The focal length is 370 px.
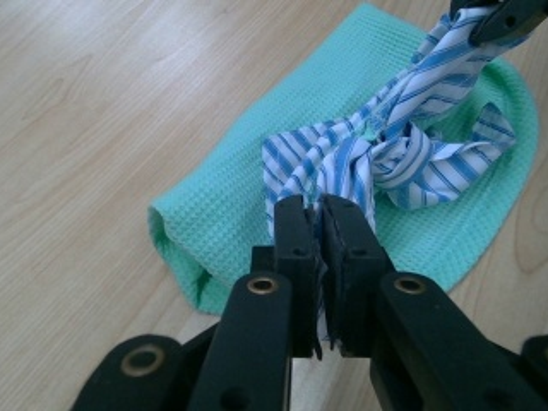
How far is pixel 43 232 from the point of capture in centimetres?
18.9

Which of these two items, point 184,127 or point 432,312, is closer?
point 432,312

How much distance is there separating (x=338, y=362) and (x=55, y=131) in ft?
0.665

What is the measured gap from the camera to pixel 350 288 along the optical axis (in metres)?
0.076

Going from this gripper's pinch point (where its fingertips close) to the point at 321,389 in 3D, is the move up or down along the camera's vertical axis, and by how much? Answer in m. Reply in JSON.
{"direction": "down", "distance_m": 0.061}

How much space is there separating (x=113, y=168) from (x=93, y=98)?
2.34 inches

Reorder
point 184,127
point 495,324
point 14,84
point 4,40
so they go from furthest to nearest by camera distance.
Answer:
point 4,40
point 14,84
point 184,127
point 495,324

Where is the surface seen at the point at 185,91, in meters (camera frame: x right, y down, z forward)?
(-0.052, -0.067, 0.219)

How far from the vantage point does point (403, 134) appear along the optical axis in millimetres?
128

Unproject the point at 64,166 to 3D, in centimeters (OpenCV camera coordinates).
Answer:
(-11.7, -2.2, 20.7)

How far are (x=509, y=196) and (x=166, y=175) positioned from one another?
16.0cm

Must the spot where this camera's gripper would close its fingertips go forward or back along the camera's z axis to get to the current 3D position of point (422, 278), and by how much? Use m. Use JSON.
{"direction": "back", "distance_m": 0.041}

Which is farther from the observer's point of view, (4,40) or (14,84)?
(4,40)

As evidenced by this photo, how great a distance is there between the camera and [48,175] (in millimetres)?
206

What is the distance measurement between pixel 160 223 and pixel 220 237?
29 millimetres

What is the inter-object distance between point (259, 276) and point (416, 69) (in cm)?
9.7

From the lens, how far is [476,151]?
5.45 inches

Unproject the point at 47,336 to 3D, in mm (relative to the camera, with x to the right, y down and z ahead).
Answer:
(-100, 58, 163)

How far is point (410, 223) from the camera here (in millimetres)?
159

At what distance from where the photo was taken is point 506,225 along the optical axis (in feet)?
0.509

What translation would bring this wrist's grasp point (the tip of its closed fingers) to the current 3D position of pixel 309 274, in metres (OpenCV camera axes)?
(-0.002, 0.007, -0.036)

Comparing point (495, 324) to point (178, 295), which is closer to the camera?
point (495, 324)

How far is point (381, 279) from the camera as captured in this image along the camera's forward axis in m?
0.073

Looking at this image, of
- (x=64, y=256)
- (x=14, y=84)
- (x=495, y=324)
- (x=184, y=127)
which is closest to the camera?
(x=495, y=324)

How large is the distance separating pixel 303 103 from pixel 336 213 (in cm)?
10.9

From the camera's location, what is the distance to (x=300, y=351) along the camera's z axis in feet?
0.256

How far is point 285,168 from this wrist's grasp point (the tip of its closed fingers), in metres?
0.053
